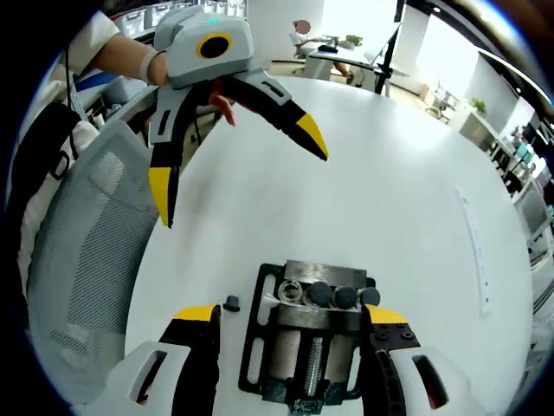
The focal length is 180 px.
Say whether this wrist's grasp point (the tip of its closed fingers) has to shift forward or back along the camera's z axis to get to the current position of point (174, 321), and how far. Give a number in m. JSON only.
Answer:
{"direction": "back", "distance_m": 0.024}

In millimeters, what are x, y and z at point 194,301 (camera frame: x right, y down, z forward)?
(-107, 95, 181)

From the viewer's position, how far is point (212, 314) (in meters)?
0.12

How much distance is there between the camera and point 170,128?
119 mm

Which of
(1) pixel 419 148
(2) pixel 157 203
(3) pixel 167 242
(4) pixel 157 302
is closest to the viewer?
(2) pixel 157 203

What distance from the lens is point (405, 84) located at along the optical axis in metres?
2.86

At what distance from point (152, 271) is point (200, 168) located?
0.603ft

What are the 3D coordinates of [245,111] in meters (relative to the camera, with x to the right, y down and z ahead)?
(-0.097, -0.262, 0.381)

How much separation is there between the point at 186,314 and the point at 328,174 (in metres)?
0.26

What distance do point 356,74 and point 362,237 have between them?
3885 millimetres

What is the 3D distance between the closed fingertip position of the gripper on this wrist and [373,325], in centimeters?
6.3

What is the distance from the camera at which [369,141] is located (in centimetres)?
33.7

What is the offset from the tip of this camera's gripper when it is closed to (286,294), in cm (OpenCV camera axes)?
(-0.3, 0.2, 2.4)

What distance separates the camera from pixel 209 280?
19.5 centimetres

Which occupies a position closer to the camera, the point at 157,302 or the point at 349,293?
the point at 349,293

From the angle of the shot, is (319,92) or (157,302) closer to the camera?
(157,302)

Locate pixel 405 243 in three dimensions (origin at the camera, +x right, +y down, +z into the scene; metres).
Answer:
(0.174, 0.034, 0.225)

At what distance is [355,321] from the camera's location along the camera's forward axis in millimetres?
139

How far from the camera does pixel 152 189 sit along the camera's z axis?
0.12 meters

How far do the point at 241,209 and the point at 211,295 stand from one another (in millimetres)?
120

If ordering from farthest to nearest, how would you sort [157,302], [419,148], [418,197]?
[419,148], [418,197], [157,302]

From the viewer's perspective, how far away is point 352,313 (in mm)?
143

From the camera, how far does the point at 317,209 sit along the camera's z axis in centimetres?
24.8

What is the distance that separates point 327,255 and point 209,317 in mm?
150

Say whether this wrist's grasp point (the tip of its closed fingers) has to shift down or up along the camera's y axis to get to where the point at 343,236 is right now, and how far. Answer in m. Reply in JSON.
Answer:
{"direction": "up", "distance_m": 0.040}

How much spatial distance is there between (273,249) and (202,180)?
0.16 m

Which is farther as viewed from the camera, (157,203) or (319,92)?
(319,92)
